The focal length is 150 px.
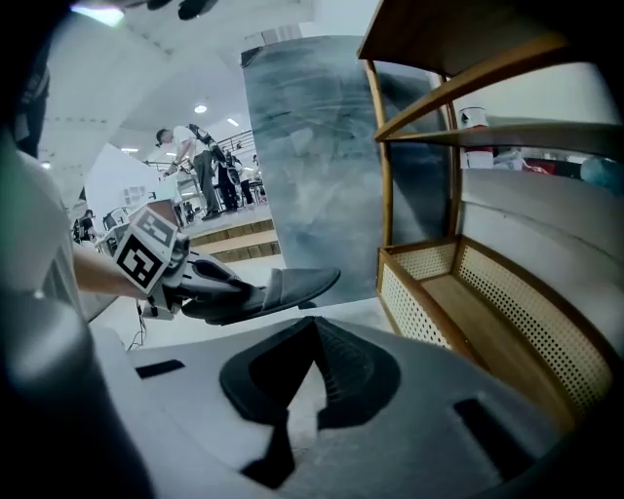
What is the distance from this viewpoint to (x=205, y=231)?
4.618 feet

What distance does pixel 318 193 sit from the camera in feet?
1.129

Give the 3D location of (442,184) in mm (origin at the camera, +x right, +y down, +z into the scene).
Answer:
(370, -170, 324)

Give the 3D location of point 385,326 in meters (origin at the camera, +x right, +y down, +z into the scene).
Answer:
(0.201, 0.229, 0.350)

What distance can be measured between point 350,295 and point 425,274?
250mm

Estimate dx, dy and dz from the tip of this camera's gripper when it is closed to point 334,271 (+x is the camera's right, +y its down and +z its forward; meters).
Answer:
(0.049, 0.000, 0.171)

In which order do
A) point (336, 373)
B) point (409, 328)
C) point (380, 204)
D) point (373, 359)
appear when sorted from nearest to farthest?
point (373, 359), point (336, 373), point (409, 328), point (380, 204)

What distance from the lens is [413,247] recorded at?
0.352 meters

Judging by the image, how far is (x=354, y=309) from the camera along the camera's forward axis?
43.6 centimetres

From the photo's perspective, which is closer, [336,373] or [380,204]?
[336,373]

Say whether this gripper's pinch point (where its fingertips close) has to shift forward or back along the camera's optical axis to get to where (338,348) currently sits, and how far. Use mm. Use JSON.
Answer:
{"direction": "back", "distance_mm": 31}

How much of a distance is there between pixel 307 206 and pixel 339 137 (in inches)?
7.11

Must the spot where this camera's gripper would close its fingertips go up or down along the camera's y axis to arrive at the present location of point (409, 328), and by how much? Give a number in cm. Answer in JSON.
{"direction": "down", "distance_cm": 11.0}

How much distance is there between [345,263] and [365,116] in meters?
0.386

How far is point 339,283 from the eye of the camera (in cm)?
43.8

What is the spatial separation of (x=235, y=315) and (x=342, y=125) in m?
0.437

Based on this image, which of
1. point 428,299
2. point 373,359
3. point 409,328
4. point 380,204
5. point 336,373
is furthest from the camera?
point 380,204

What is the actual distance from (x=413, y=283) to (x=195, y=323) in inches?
28.97

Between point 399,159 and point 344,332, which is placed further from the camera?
point 399,159

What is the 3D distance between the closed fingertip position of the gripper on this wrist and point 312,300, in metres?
0.384

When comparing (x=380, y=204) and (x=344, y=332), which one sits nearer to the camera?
(x=344, y=332)

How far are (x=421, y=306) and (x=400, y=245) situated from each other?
191 mm

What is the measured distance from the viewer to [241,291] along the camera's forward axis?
0.728ft

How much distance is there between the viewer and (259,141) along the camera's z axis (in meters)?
0.298

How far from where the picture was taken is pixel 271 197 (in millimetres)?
348

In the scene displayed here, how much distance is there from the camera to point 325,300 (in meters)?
0.466

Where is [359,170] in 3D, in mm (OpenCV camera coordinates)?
(111, -176, 321)
